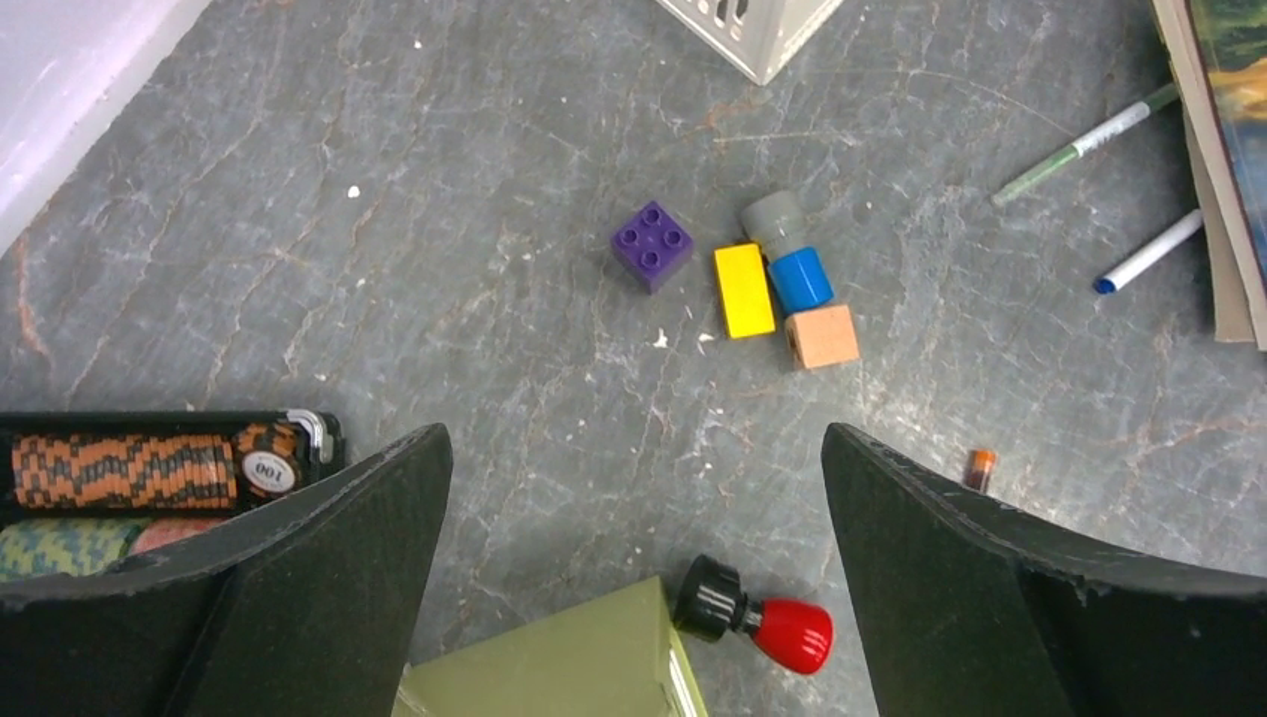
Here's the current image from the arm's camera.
**Give me the width of the purple brick, please. Use m. Round it.**
about 0.03 m

**how far is the tan wooden block at (821, 327) from the yellow block at (741, 269) in real life
Use m. Round it.**
about 0.05 m

**Is the tan wooden block at (821, 327) more than 0.014 m wide, edge to edge?**
yep

**How far is the purple brick from where the picture was taken? Use m. Round it.**
about 0.34 m

